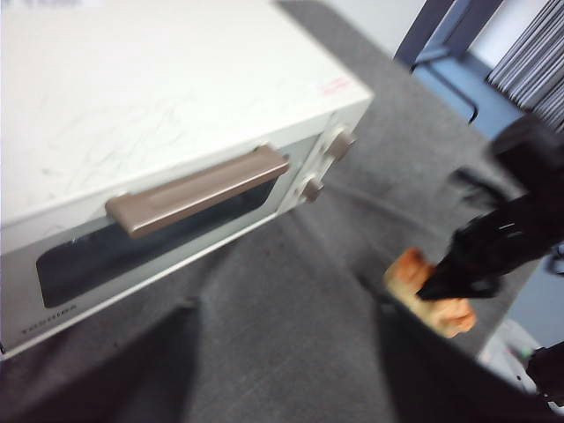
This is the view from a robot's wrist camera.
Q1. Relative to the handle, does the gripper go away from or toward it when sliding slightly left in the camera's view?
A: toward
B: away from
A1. A: toward

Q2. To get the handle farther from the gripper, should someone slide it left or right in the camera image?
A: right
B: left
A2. B: left

